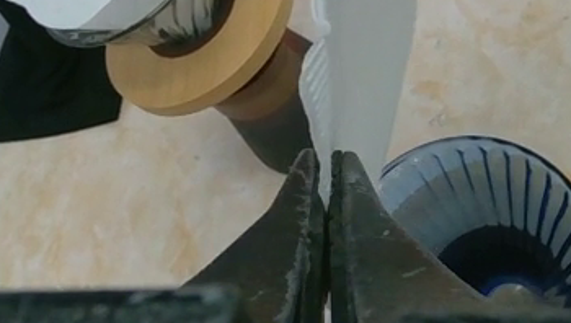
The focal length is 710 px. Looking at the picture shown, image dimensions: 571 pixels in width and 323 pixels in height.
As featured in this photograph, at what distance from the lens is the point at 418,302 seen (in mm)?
76

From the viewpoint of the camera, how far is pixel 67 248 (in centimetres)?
57.6

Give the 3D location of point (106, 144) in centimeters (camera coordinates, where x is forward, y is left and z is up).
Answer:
(60.0, 14.8, 1.6)

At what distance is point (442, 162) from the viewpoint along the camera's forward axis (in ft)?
0.877

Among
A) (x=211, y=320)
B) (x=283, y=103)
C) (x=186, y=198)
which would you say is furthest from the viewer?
(x=186, y=198)

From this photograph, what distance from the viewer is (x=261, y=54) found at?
357 mm

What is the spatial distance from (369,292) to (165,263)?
0.453 m

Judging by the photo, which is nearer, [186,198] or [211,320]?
[211,320]

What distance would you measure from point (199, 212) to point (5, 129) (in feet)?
0.840

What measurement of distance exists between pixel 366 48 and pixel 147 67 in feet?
0.852

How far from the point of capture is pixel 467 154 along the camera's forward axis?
0.262 metres

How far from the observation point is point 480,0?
467mm

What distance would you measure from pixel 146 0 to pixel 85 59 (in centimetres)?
34.3

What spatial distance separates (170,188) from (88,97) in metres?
0.138

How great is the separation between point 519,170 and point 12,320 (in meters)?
0.240

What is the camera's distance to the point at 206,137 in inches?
21.53

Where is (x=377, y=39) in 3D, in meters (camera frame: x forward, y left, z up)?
(0.149, -0.020, 0.026)

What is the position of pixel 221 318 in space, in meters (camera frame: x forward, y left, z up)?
(0.034, 0.003, -0.007)

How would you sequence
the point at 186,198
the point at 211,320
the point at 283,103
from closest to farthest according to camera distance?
the point at 211,320 → the point at 283,103 → the point at 186,198

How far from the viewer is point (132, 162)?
577 millimetres

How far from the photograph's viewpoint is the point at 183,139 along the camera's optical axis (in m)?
0.558
